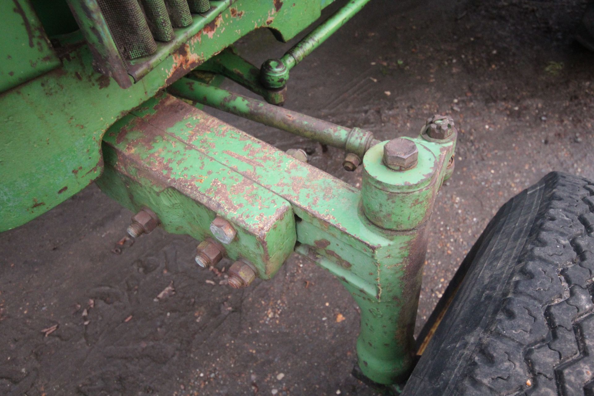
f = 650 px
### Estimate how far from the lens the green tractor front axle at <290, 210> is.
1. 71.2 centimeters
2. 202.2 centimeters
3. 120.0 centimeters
1

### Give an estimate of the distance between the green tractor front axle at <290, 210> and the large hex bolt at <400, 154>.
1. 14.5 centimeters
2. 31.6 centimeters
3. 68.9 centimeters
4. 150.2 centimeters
1

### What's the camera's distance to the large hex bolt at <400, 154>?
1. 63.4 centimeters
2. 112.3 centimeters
1

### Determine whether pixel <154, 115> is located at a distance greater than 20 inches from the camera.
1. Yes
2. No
1

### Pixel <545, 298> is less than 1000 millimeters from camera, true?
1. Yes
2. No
1

